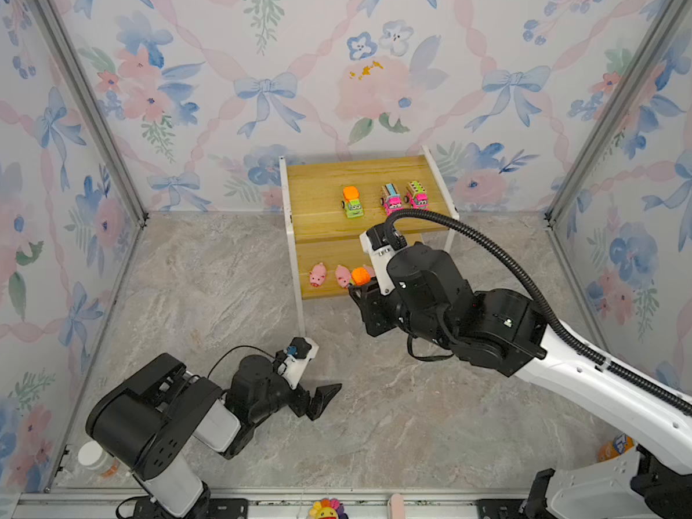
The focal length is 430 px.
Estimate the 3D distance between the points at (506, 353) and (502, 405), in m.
0.526
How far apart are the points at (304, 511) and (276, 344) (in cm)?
33.9
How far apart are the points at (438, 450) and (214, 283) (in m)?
0.631
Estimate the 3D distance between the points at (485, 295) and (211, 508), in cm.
61.8
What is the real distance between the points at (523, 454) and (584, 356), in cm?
49.7
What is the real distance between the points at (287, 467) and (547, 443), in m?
0.508
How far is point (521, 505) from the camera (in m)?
0.764
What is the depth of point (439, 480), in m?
0.804
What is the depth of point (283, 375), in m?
0.807
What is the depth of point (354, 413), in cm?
88.0
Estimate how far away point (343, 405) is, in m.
0.891
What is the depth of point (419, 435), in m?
0.854
